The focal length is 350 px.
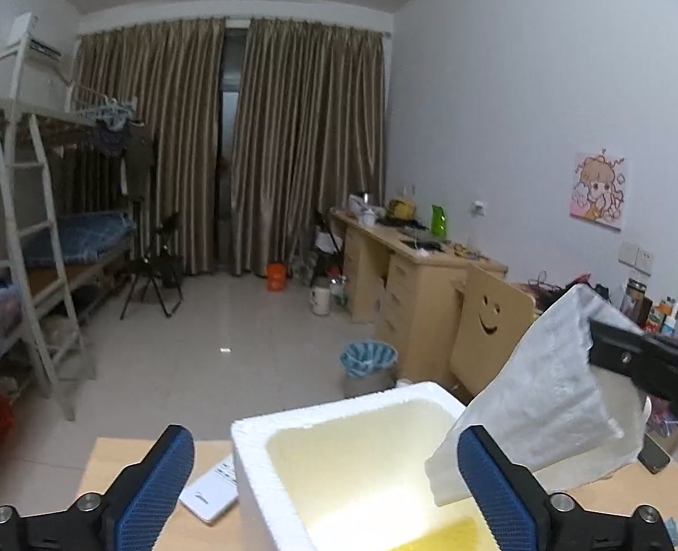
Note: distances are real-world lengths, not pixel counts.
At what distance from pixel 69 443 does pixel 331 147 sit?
10.367ft

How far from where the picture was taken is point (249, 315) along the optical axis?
252.6 centimetres

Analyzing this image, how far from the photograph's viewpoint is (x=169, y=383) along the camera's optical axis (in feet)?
5.213

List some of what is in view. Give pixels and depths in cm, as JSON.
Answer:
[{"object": "white foam box", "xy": [259, 481], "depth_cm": 16.3}, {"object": "white remote", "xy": [207, 496], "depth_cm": 28.0}]

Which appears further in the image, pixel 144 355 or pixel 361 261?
pixel 361 261

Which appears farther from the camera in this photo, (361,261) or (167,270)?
(167,270)

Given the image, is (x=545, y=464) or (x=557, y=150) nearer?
(x=545, y=464)

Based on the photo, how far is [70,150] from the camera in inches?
102.78

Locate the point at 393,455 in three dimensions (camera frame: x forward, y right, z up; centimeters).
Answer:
(25.6, 4.6, -14.5)

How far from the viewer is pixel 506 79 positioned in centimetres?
163.0

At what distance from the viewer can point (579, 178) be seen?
123.2 cm

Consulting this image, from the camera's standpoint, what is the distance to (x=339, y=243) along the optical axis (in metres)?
2.941

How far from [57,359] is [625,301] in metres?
2.250

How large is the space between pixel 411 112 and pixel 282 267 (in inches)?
71.43

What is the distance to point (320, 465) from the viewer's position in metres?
0.230

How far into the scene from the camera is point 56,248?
1.282 m

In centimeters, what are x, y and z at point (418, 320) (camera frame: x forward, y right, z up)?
(164.5, 38.0, -20.8)

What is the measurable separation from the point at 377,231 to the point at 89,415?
1965mm
